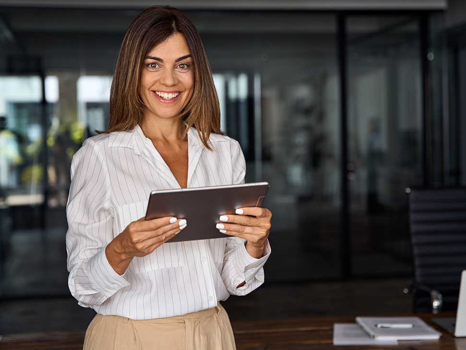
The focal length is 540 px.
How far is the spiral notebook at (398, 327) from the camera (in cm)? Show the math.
Edges: (355, 319), (441, 335)
Actual size across the line of sight ≈ 29.9 cm
Apparent size = √((441 − 355)² + (335 − 319)²) = 87 px
Depth = focal length × actual size ÷ apparent size = 540 × 29.9 ÷ 87 = 185.6 cm
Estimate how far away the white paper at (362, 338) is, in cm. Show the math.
Edges: (332, 341), (397, 341)
Actual size across the line of sight ≈ 21.6 cm
Apparent size = 397 − 332 = 65 px
Depth = focal length × actual size ÷ apparent size = 540 × 21.6 ÷ 65 = 179.4 cm
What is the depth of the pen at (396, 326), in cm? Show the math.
Edges: (375, 325), (413, 325)
Actual size across the line of sight ≈ 13.0 cm
Apparent size = 413 − 375 = 38 px
Depth = focal length × actual size ÷ apparent size = 540 × 13.0 ÷ 38 = 184.7 cm
